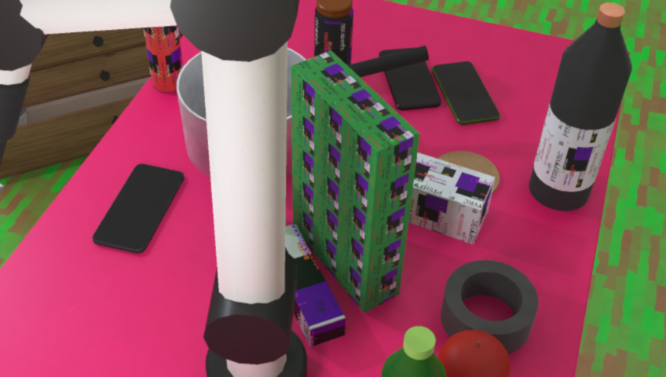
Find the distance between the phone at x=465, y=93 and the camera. 1.43 metres.
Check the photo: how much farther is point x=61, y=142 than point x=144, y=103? 1.03 metres.
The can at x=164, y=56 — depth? 1.37 metres.
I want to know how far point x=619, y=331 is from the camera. 2.20 metres.
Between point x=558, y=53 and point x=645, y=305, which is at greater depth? Point x=645, y=305.
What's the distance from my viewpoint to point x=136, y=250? 1.18 metres.
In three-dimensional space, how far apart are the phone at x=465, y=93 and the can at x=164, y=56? 0.48 metres.
